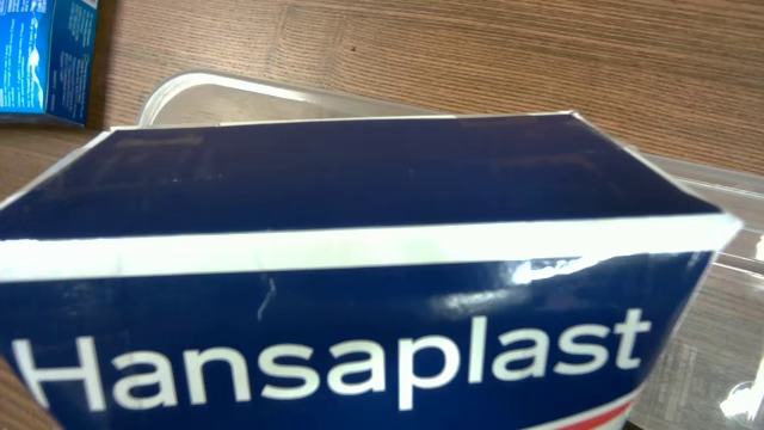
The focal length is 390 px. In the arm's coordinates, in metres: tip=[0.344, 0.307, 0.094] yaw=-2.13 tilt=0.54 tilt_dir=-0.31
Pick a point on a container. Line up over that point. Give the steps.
Container: pixel (704, 389)
Spot straight below the gripper: (410, 301)
Offset right in the image: about 0.132 m
Offset up in the image: about -0.036 m
Image right, in the arm's axes = (cos(yaw), sin(yaw)) = (cos(-2.13), sin(-2.13)) = (-0.531, -0.848)
Image up, in the arm's axes = (-sin(yaw), cos(yaw)) = (0.848, -0.531)
Move = offset right * image right + offset up * image up = 0.132 * (-0.531, -0.848) + (-0.036) * (0.848, -0.531) = (-0.101, -0.093) m
New position = tip + move = (0.344, 0.307) + (-0.101, -0.093) = (0.243, 0.214) m
Length of the move = sqrt((-0.101)^2 + (-0.093)^2) = 0.137 m
Lined up before the move (within 0.02 m)? 0.137 >= 0.02, so no
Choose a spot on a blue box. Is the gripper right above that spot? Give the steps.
Blue box: pixel (45, 25)
Spot straight below the gripper: (410, 301)
Offset right in the image: about -0.201 m
Offset up in the image: about 0.151 m
Image right, in the arm's axes = (cos(yaw), sin(yaw)) = (cos(-2.13), sin(-2.13)) = (-0.531, -0.848)
Image up, in the arm's axes = (-sin(yaw), cos(yaw)) = (0.848, -0.531)
Move = offset right * image right + offset up * image up = -0.201 * (-0.531, -0.848) + 0.151 * (0.848, -0.531) = (0.235, 0.090) m
New position = tip + move = (0.344, 0.307) + (0.235, 0.090) = (0.579, 0.397) m
Length of the move = sqrt(0.235^2 + 0.090^2) = 0.252 m
Lined up (within 0.02 m)? 0.252 >= 0.02, so no
